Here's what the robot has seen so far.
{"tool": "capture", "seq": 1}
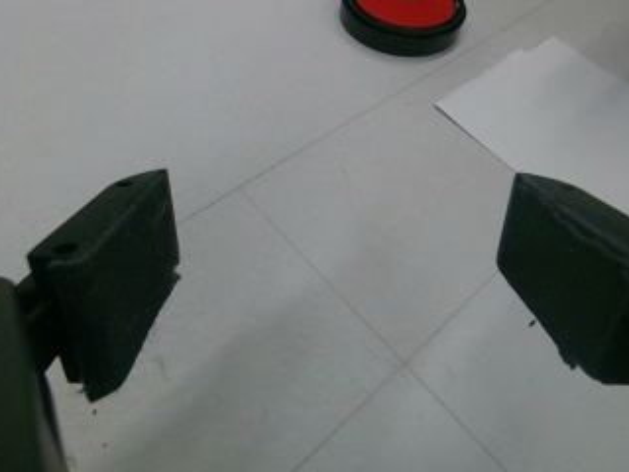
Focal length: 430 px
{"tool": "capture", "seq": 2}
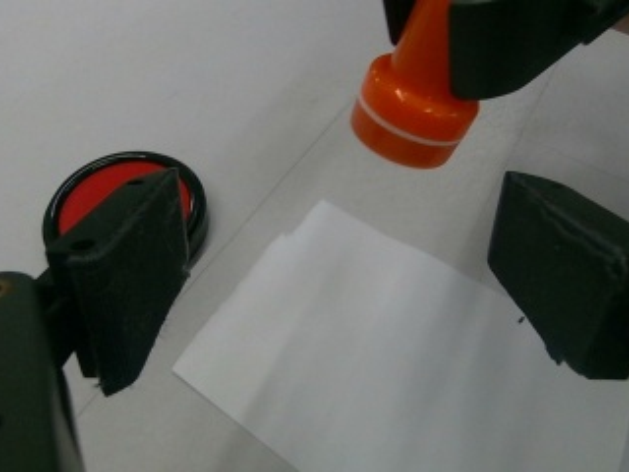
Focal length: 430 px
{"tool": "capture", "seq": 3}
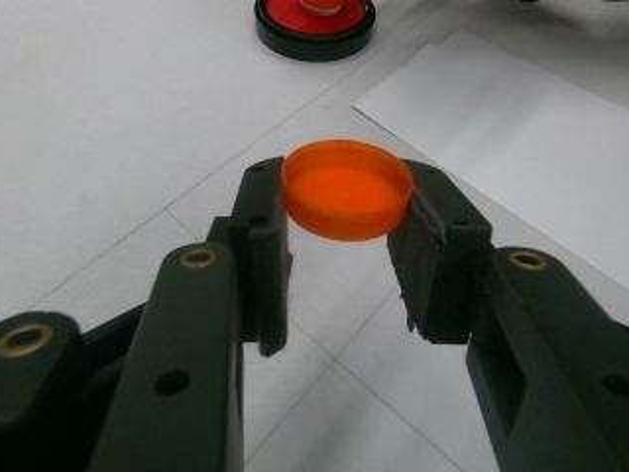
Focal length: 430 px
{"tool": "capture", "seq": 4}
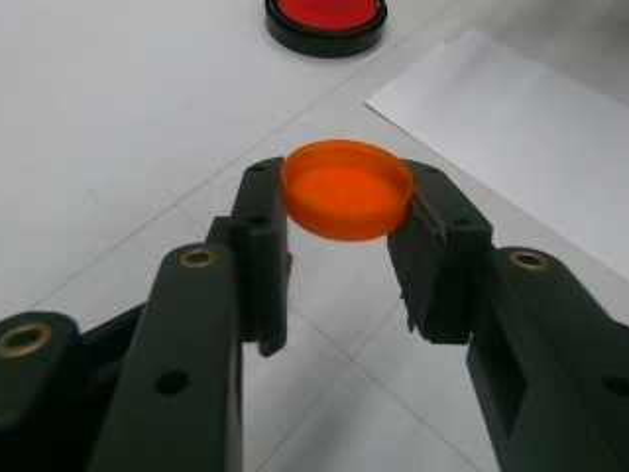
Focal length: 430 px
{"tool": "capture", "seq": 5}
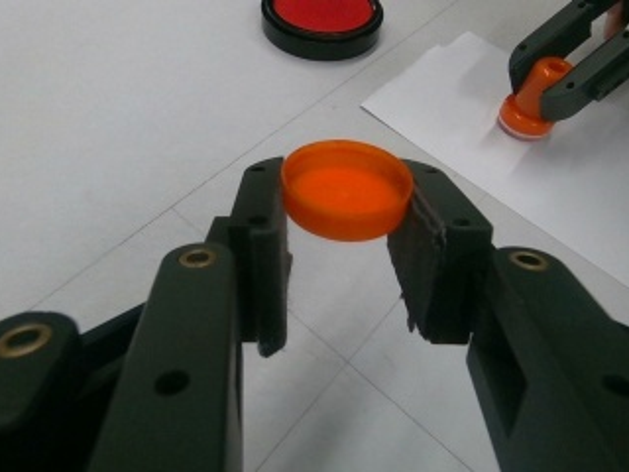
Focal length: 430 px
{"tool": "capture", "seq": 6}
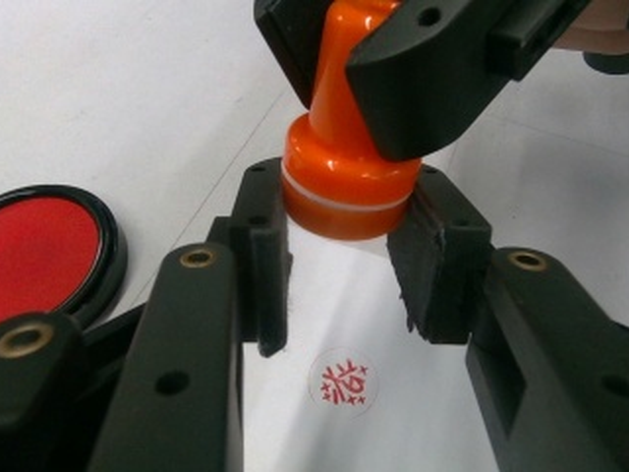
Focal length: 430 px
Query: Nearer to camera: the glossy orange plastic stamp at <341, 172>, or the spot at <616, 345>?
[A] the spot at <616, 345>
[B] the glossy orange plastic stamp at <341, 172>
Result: A
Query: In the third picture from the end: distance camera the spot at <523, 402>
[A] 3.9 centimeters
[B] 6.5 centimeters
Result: B
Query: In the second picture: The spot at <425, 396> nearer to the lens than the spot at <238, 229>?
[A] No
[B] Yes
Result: B
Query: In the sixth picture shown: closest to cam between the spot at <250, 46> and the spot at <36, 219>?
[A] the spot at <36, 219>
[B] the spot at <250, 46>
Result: A
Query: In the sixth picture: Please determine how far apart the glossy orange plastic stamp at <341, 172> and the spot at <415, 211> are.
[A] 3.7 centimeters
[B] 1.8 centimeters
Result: B
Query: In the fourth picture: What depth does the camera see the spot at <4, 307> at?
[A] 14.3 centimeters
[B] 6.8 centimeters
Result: A
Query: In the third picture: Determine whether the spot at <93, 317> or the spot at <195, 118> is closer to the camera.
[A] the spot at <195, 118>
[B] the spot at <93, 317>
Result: B
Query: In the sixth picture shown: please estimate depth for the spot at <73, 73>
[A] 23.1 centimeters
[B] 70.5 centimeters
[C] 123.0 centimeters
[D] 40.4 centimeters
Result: A
